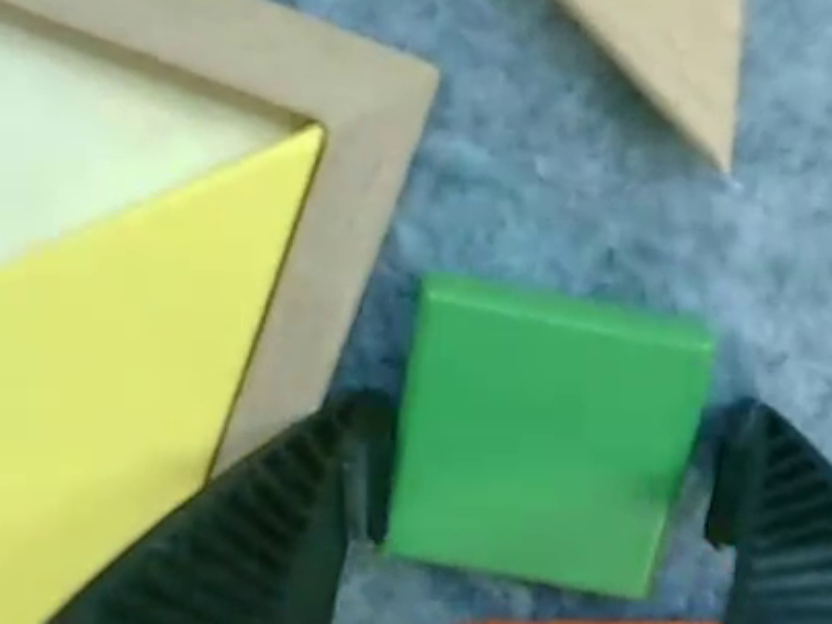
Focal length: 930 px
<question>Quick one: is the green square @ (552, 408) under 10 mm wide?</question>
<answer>Nope</answer>
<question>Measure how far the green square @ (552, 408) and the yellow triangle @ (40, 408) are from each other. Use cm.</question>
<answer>Measured point to point, the green square @ (552, 408) and the yellow triangle @ (40, 408) are 6.0 cm apart.</answer>
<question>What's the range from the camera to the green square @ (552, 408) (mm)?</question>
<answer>In camera coordinates, the green square @ (552, 408) has a depth of 108 mm.</answer>
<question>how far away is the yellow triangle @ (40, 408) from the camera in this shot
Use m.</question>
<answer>Measured from the camera, the yellow triangle @ (40, 408) is 0.109 m away.</answer>
